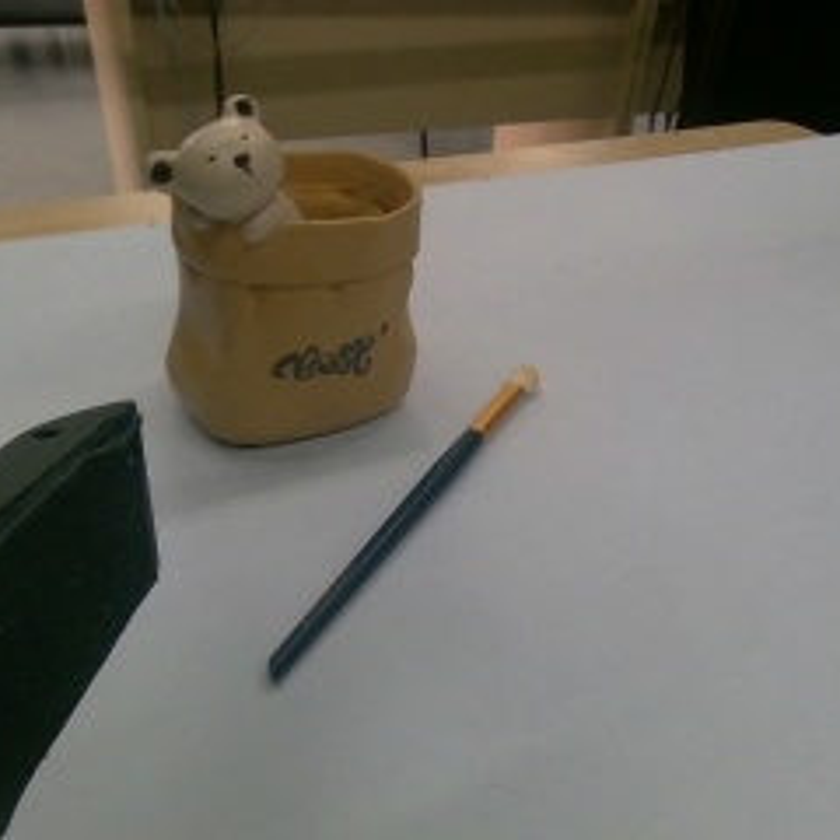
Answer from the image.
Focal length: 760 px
the tan sack-shaped ceramic holder width estimate = 72 millimeters
distance from camera to the tan sack-shaped ceramic holder = 221 millimeters
